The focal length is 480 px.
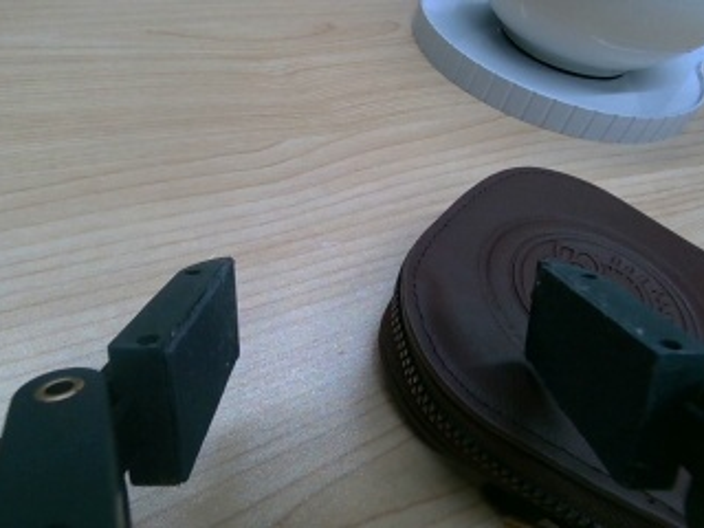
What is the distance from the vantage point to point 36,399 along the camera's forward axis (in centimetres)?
6.1

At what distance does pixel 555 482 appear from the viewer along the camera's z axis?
9.8 cm

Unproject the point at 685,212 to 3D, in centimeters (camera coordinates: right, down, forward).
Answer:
(14.7, -2.3, 21.3)

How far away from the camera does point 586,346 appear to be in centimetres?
7.9

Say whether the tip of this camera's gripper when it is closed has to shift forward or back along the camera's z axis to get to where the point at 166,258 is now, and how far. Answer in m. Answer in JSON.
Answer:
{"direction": "forward", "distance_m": 0.031}

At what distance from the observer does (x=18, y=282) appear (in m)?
0.13

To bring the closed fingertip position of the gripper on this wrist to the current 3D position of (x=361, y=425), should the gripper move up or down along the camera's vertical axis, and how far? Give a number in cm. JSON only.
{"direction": "down", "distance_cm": 3.4}

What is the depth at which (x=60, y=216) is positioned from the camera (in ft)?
0.48

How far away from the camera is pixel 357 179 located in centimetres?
18.6

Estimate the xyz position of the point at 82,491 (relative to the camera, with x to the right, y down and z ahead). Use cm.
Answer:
(-2.7, 2.3, 4.7)

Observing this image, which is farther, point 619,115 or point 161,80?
point 619,115

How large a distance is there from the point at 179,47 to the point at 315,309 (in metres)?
0.16

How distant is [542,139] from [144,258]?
185 millimetres

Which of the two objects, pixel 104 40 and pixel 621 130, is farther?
pixel 621 130

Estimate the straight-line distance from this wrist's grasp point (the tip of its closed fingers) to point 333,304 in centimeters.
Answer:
3.5

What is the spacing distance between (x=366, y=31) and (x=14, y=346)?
0.23 m

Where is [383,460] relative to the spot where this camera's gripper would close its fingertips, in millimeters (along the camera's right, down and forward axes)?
(1, 42, 6)

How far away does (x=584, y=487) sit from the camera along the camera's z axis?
0.10 meters

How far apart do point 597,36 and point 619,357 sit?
20.0 centimetres

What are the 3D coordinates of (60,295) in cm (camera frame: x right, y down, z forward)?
(-8.1, 0.9, 13.0)

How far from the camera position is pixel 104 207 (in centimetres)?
15.3

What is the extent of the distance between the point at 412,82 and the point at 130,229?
159mm

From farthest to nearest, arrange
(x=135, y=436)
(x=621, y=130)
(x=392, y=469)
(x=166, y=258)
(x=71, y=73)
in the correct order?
(x=621, y=130)
(x=71, y=73)
(x=166, y=258)
(x=392, y=469)
(x=135, y=436)

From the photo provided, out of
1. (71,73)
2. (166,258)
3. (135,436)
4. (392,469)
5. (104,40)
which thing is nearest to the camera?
(135,436)

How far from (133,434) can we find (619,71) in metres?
0.27

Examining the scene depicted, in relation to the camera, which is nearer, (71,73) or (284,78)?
(71,73)

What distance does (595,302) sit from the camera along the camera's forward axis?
78mm
